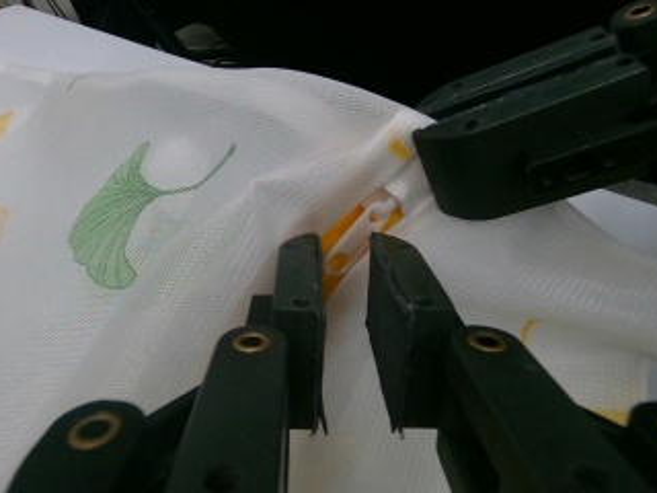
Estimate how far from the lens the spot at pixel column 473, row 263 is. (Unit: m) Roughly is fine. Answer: 0.12 m
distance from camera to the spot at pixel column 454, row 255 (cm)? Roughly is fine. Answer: 12 cm
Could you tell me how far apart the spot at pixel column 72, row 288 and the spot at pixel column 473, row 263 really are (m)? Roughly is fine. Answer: 0.14 m
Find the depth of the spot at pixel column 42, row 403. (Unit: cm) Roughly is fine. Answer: 14 cm
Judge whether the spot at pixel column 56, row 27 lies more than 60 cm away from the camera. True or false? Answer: false
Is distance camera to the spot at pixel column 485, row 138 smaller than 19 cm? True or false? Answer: true
